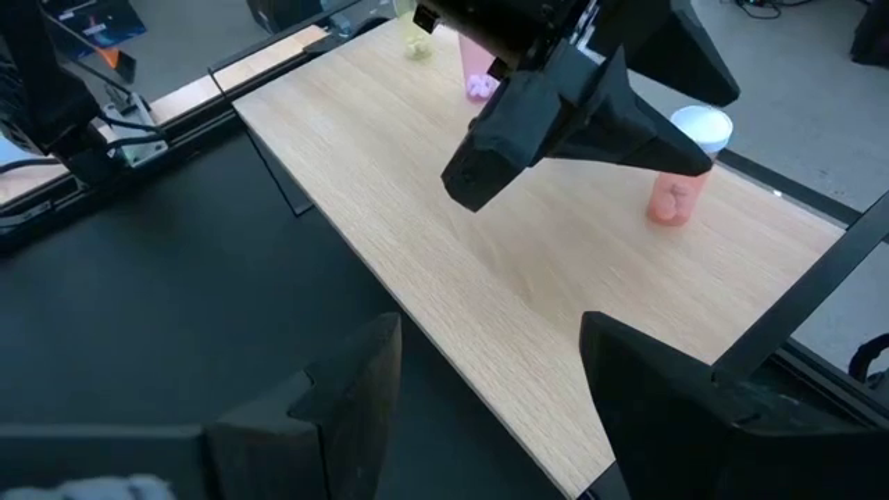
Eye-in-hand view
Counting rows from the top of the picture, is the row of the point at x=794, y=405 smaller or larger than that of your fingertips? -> larger
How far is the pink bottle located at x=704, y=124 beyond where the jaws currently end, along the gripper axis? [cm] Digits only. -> 11.4
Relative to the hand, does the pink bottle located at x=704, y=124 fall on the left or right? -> right
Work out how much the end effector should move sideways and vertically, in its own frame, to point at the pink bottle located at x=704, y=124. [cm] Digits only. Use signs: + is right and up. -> 10.6, 3.9
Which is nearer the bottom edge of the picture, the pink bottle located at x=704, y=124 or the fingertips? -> the fingertips
